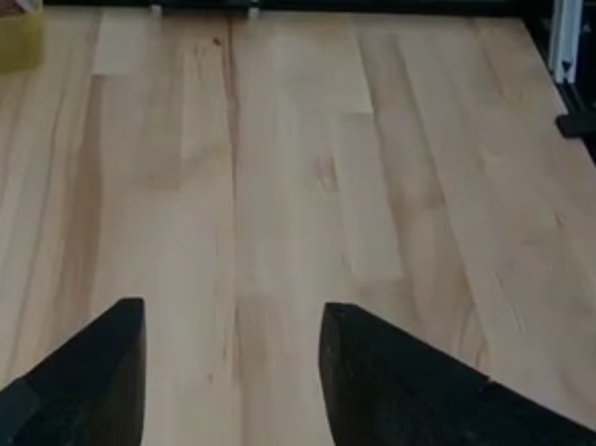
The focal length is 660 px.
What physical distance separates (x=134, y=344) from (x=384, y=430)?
0.111 ft

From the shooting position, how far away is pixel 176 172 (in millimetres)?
574

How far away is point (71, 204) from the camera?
532 mm

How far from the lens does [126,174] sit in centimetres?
56.3

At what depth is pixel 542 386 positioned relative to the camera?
1.649 feet

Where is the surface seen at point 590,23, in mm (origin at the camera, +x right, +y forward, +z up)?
(329, 811, 229)

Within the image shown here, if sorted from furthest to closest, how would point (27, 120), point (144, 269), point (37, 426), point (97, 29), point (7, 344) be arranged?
point (97, 29) → point (27, 120) → point (144, 269) → point (7, 344) → point (37, 426)

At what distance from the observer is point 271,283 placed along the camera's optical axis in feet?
1.700

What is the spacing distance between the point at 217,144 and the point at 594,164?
1.159 ft

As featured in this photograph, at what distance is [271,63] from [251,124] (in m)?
0.096

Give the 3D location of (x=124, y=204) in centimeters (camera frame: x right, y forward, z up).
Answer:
(-14.8, 54.1, 1.5)

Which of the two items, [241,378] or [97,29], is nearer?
[241,378]

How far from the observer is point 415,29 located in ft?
2.487

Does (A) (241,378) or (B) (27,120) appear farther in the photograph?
(B) (27,120)

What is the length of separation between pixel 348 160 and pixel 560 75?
0.905ft

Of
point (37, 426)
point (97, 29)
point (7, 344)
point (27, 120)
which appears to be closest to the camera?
point (37, 426)

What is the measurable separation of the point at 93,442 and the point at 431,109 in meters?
0.646

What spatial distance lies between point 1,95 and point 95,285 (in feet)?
0.807

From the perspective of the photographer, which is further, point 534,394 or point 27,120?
point 27,120

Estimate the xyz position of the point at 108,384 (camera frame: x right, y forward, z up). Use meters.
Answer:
(-0.021, 0.071, -0.018)

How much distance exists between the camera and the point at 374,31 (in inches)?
29.46

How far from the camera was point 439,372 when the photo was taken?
83 mm

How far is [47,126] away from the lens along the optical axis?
0.585 metres
